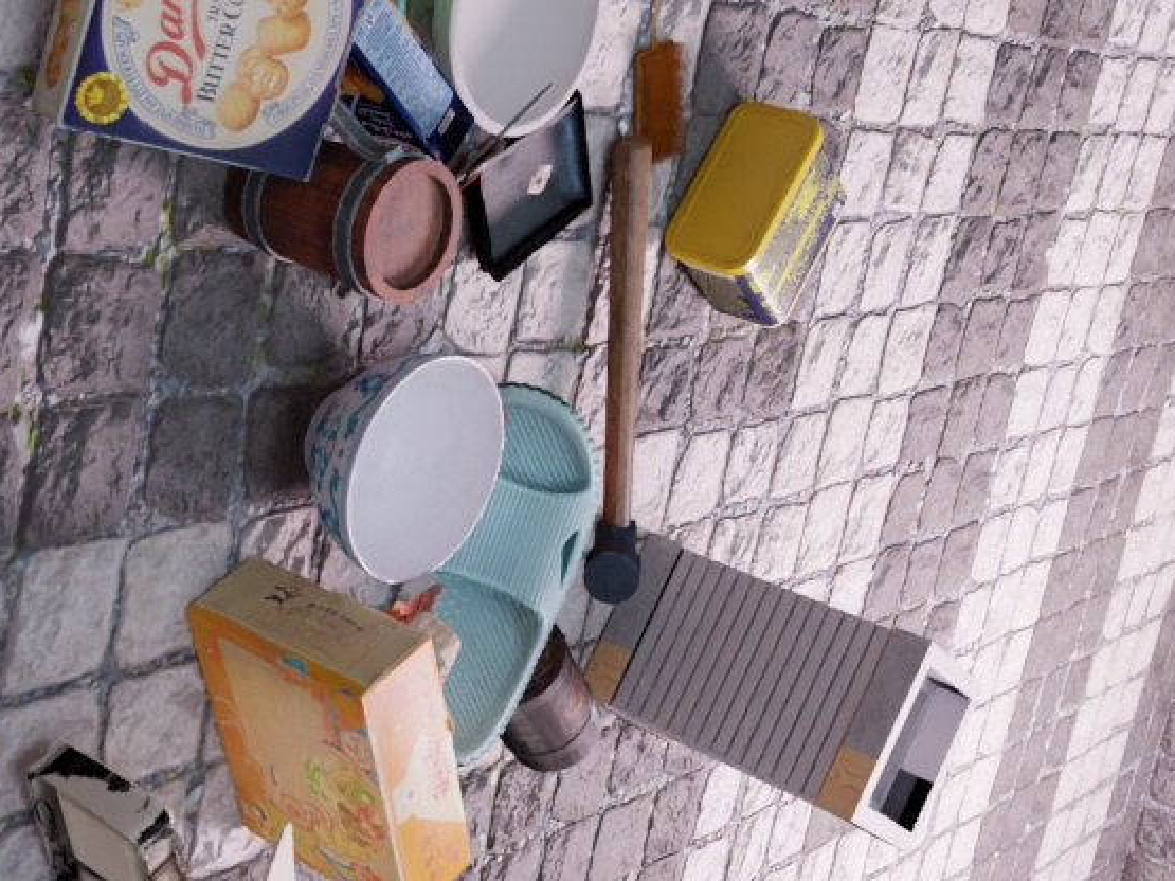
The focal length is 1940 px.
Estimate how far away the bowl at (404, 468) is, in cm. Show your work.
Edge pixels: (404, 358), (404, 584)
True size across the view ≈ 13.9 cm
Size in the image = 584 - 358 = 226 px
Distance from the camera = focal length * true size / size in the image = 1940 * 13.9 / 226 = 119.3 cm
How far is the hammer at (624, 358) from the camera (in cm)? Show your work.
Edge pixels: (627, 134), (612, 605)
True size across the view ≈ 33.6 cm
Size in the image = sqrt((627 - 612)^2 + (605 - 134)^2) = 471 px
Distance from the camera = focal length * true size / size in the image = 1940 * 33.6 / 471 = 138.4 cm
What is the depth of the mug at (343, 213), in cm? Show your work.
Edge pixels: (225, 189), (462, 237)
True size across the view ≈ 13.1 cm
Size in the image = sqrt((462 - 225)^2 + (237 - 189)^2) = 242 px
Distance from the camera = focal length * true size / size in the image = 1940 * 13.1 / 242 = 105.0 cm
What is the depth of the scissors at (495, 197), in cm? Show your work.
Edge pixels: (334, 127), (579, 127)
True size across the view ≈ 14.2 cm
Size in the image = 579 - 334 = 245 px
Distance from the camera = focal length * true size / size in the image = 1940 * 14.2 / 245 = 112.4 cm
